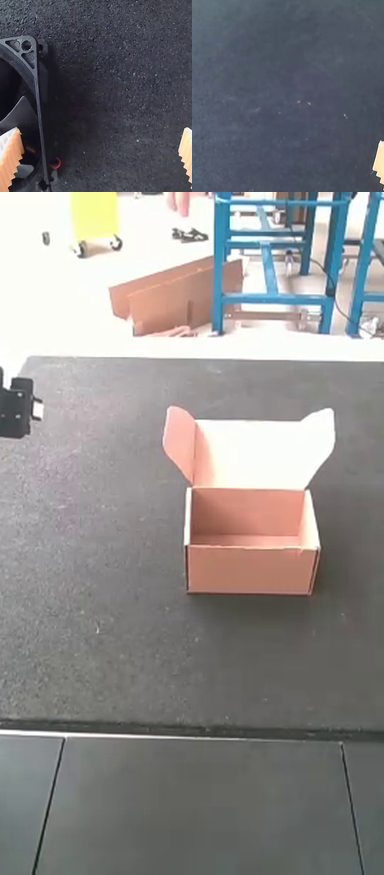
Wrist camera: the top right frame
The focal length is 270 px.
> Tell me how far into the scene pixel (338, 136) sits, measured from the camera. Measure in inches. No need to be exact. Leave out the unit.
15
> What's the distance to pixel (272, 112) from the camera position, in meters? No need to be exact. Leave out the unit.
0.41
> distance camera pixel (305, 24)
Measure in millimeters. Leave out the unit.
508
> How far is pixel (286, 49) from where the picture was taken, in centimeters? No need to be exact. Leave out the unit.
47
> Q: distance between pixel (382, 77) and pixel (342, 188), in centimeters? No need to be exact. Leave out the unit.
22
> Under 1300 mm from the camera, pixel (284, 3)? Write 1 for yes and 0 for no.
1
